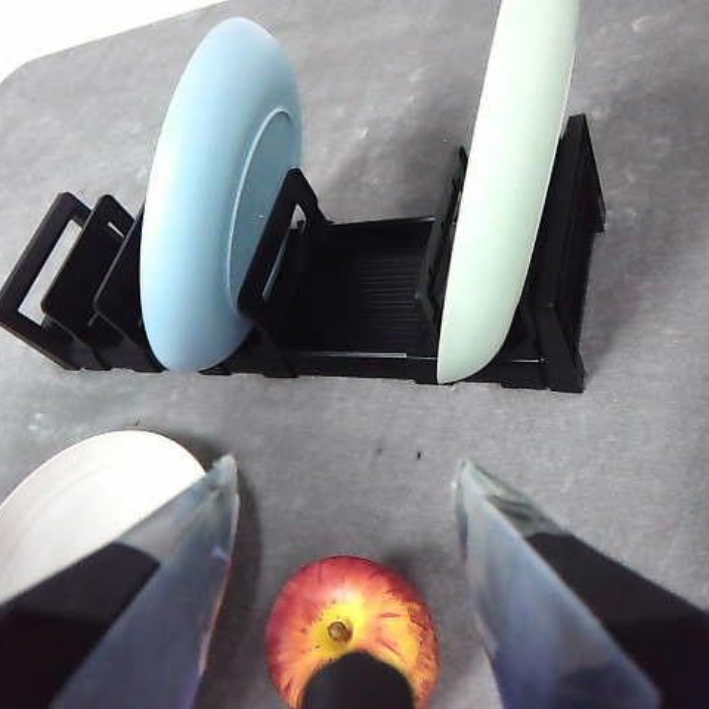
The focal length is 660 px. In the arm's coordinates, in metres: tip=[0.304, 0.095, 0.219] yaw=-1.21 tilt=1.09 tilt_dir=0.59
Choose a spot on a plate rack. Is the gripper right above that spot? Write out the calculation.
Plate rack: pixel (350, 282)
Where the gripper would land: (529, 698)
Error right in the image ≈ -0.076 m
Error up in the image ≈ 0.255 m
Image right, in the arm's axes = (cos(yaw), sin(yaw)) = (cos(-1.21), sin(-1.21)) = (0.353, -0.936)
Image up, in the arm's axes = (-sin(yaw), cos(yaw)) = (0.936, 0.353)
Move = error right × image right + error up × image up = -0.076 × (0.353, -0.936) + 0.255 × (0.936, 0.353) = (0.212, 0.161) m
Target = tip + move = (0.304, 0.095) + (0.212, 0.161) = (0.516, 0.256) m
Length of the move = √(0.212² + 0.161²) = 0.266 m
Lined up (within 0.02 m)? 0.266 ≥ 0.02, so no
